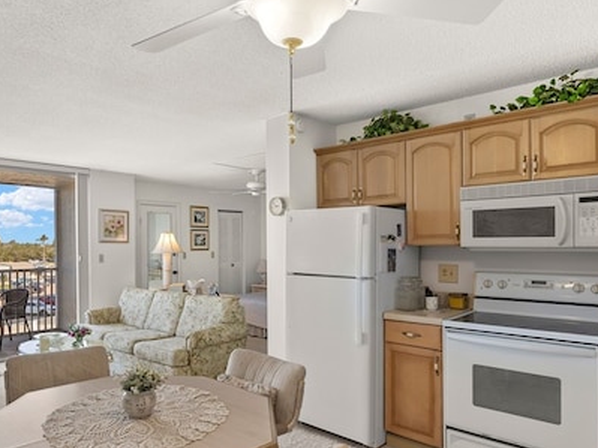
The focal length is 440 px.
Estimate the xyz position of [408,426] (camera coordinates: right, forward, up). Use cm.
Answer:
(71, 299, -136)

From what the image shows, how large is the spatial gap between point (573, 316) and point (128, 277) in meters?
5.13

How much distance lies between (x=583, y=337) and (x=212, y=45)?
7.90 ft

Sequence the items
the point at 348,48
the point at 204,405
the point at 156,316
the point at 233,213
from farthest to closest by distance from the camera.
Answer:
the point at 233,213
the point at 156,316
the point at 348,48
the point at 204,405

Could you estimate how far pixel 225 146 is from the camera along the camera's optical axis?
458 centimetres

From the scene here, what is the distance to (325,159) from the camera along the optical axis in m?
3.77

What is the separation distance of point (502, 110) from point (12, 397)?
11.0 ft

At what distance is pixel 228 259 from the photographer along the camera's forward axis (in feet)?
27.2

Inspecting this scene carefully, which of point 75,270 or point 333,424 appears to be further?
point 75,270

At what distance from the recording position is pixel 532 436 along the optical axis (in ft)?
8.27

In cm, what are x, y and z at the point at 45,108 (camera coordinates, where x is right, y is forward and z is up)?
(-189, 307, 86)

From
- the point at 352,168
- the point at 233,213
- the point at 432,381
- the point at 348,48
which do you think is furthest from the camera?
the point at 233,213

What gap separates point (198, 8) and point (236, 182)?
208 inches

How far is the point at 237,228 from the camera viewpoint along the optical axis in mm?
8516

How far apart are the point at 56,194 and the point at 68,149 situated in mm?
1756

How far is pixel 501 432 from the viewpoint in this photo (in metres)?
2.61

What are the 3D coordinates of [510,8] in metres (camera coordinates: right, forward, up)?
(0.90, 2.15, 0.94)

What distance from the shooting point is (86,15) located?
189cm

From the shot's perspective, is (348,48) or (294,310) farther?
(294,310)

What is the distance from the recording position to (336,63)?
8.69 ft

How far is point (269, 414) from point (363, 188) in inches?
88.5

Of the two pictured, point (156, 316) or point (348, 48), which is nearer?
point (348, 48)

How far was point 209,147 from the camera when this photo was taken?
461cm
